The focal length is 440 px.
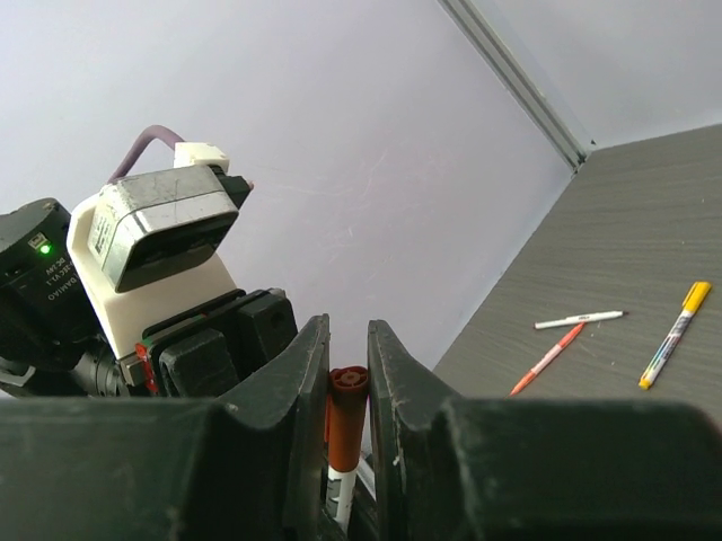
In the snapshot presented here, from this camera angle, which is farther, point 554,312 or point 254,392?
point 554,312

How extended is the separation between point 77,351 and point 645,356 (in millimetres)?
514

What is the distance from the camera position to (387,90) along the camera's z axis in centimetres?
77.9

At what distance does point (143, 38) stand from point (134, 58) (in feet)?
0.102

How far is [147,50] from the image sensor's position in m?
0.634

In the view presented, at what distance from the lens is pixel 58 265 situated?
20.2 centimetres

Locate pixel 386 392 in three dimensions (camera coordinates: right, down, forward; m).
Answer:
(0.006, 0.022, 0.085)

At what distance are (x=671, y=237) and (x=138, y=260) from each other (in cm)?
60.9

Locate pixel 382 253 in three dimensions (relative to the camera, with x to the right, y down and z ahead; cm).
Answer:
(5.1, -4.1, 79.9)

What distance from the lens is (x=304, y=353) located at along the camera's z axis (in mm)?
109

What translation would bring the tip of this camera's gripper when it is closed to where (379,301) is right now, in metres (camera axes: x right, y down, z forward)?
(0.047, 0.029, 0.654)

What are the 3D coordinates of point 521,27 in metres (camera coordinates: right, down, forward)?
(0.281, -0.419, 0.740)

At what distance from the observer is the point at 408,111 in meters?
0.797

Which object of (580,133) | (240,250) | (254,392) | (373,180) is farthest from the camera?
(580,133)

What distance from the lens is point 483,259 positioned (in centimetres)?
87.3

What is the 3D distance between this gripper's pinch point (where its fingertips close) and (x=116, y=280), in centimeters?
8.4

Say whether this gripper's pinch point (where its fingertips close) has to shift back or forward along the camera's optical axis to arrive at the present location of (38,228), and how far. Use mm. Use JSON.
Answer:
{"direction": "forward", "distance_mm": 48}

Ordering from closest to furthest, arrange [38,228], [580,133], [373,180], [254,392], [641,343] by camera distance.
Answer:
[254,392] < [38,228] < [641,343] < [373,180] < [580,133]

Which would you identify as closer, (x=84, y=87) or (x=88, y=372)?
(x=88, y=372)

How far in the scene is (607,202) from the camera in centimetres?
67.2

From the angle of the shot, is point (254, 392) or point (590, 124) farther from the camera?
point (590, 124)

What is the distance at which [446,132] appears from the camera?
32.66 inches

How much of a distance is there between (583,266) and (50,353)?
62.7 centimetres

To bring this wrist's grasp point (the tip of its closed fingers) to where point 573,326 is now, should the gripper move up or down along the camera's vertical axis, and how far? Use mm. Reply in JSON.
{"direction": "down", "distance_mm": 47}

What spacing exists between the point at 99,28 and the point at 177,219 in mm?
639

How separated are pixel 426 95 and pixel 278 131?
29.0 centimetres

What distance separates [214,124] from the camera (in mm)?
676
